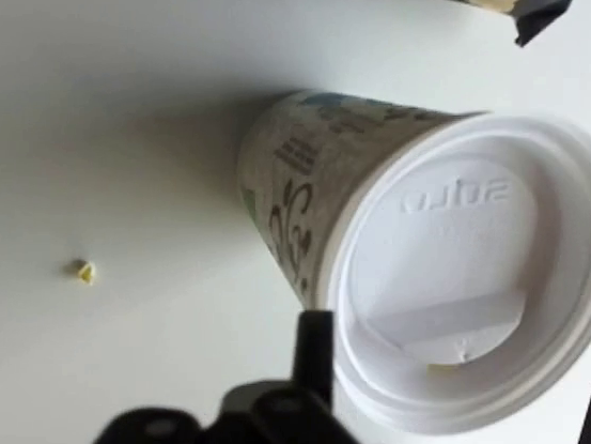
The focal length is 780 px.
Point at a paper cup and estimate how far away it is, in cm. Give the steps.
Location: (439, 219)
Edges: (405, 429), (443, 115)
Apparent size = √((443 − 405)² + (429 − 115)²) = 316 px
Real size ≈ 8.6 cm
Depth = focal length × real size ÷ apparent size = 780 × 8.6 ÷ 316 = 21.2 cm
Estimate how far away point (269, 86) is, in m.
0.287
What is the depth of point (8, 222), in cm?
26.9
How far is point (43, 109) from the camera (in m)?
0.260
